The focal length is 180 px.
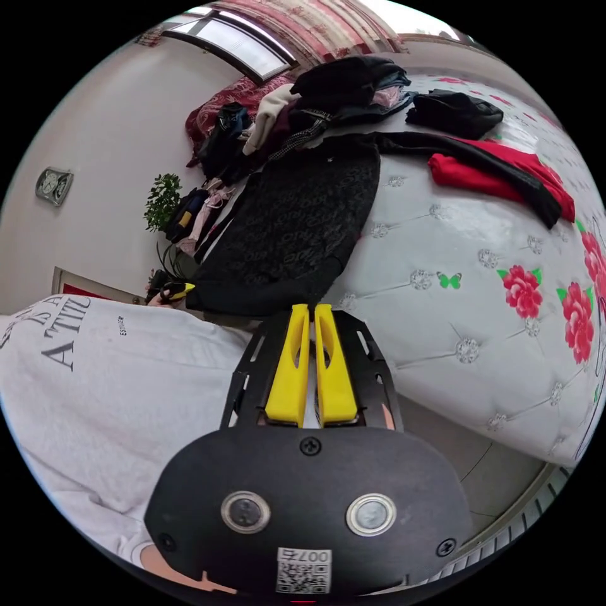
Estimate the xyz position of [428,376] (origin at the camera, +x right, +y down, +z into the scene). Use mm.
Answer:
(168, 90, 189)

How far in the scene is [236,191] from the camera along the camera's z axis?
798 mm

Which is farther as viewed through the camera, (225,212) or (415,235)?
(225,212)

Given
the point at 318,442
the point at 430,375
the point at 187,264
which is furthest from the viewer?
the point at 187,264

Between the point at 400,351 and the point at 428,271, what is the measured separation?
125mm

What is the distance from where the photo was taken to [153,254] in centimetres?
119.4

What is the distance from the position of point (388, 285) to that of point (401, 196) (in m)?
0.193

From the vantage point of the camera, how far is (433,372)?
0.185 metres

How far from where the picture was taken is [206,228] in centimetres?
80.7

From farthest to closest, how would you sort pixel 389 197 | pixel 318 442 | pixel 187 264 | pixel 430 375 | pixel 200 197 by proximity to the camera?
pixel 187 264 → pixel 200 197 → pixel 389 197 → pixel 430 375 → pixel 318 442

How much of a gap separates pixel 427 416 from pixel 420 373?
0.243ft

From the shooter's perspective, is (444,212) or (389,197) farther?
(389,197)

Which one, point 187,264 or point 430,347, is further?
point 187,264

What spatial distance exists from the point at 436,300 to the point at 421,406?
15.1cm

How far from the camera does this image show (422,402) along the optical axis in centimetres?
19.4

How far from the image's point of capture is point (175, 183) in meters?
0.829

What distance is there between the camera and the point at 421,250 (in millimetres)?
234

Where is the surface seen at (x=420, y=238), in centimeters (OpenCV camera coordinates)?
(19.3, -11.4, 23.8)

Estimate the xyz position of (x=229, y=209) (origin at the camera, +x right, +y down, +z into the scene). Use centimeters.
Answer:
(-35.3, -48.5, 75.6)

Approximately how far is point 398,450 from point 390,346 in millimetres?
213

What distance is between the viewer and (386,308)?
0.801ft

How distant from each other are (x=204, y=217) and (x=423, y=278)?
0.968 meters

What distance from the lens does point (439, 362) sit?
0.601ft
